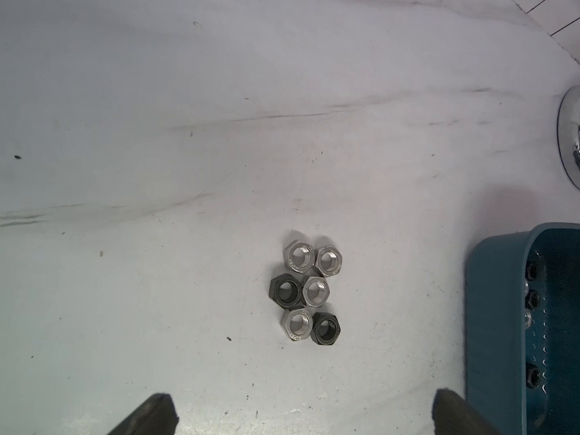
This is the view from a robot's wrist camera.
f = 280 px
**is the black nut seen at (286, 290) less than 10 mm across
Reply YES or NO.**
NO.

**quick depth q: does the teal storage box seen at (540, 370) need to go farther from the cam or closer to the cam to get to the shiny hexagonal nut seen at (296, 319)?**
Closer.

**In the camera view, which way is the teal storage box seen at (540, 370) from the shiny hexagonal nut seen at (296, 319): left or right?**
Right.

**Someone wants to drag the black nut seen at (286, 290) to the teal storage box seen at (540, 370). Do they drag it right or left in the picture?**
Right.

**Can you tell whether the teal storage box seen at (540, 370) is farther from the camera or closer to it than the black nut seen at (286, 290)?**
Farther.

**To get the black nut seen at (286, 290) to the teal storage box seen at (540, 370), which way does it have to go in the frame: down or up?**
Down.

